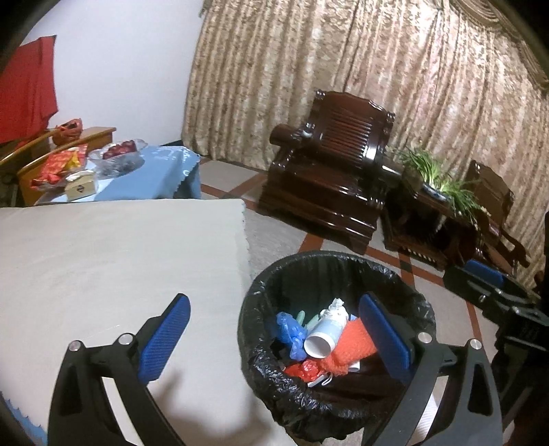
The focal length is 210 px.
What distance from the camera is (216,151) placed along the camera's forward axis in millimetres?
2209

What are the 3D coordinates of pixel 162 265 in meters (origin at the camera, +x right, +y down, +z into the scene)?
(-0.210, 0.060, 0.351)

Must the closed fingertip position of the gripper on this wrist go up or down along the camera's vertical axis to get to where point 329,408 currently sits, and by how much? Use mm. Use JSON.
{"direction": "down", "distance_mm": 165}

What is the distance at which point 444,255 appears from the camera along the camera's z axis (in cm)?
130.3

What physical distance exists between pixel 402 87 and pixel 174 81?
2.301 metres

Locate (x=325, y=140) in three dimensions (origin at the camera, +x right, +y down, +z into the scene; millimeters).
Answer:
(418, -770, 1585)

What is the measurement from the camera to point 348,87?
140.5 cm

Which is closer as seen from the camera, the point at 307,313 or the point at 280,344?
the point at 280,344

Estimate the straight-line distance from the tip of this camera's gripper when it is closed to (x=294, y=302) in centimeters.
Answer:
29.7

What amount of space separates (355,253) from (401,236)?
44.8 cm

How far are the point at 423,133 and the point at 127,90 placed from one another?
104.80 inches

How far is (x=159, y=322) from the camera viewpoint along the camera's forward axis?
80 millimetres

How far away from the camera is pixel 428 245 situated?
4.517 ft

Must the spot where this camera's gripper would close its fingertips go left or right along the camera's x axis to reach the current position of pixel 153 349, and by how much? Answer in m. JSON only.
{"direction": "left", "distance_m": 0.050}

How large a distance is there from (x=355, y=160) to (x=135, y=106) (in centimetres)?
209.3

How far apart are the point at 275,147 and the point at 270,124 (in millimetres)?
255

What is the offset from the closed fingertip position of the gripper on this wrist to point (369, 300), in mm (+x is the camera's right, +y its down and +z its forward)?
(51, 1, -31)

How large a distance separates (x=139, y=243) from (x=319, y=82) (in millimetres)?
1886

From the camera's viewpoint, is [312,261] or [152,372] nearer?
[152,372]

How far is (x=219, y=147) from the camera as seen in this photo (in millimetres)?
2178

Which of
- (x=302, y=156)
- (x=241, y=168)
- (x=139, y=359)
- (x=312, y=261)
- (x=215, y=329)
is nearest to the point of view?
(x=139, y=359)

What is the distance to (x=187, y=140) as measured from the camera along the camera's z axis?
2258 millimetres

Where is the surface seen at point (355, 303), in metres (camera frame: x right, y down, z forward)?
(0.180, 0.155, 0.425)

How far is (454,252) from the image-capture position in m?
1.214

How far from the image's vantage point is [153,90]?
4.915 feet

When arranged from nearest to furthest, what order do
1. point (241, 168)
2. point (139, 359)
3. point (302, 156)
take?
point (139, 359)
point (302, 156)
point (241, 168)

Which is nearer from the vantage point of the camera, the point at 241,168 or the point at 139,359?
the point at 139,359
